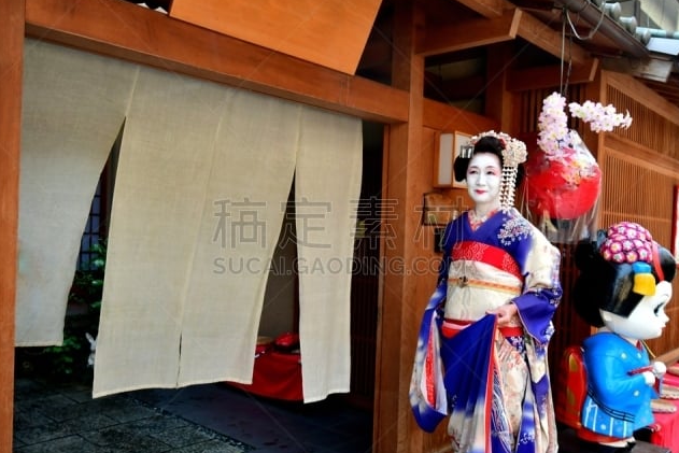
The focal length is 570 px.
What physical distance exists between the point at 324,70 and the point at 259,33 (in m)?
0.63

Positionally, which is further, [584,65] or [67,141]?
[584,65]

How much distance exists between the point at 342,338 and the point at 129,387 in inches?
71.2

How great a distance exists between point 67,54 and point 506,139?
8.79 feet

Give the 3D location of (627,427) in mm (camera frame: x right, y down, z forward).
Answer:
(2282, 1593, 4461)

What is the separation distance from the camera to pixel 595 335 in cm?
469

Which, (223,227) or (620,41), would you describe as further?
(620,41)

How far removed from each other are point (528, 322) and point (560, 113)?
1.60 meters

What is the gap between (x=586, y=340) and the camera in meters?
4.70

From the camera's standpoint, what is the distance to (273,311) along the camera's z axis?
831cm

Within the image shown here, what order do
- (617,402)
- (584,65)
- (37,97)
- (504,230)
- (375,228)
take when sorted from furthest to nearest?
(375,228) → (584,65) → (617,402) → (504,230) → (37,97)

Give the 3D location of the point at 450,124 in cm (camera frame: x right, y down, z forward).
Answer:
(100, -92, 513)

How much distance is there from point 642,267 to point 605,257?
29cm

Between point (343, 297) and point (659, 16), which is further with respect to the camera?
point (659, 16)

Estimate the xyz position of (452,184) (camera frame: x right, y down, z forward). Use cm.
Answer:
(97, -36, 489)

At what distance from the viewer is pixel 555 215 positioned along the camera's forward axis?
14.8ft

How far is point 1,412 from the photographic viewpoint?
2527 mm

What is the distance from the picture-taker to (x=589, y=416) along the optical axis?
4.56 m

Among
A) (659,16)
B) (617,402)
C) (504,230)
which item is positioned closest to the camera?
(504,230)

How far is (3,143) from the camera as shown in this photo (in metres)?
2.52

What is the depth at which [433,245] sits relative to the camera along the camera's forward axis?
503 cm

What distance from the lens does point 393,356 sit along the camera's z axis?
4.79 metres

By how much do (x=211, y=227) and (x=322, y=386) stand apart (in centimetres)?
166
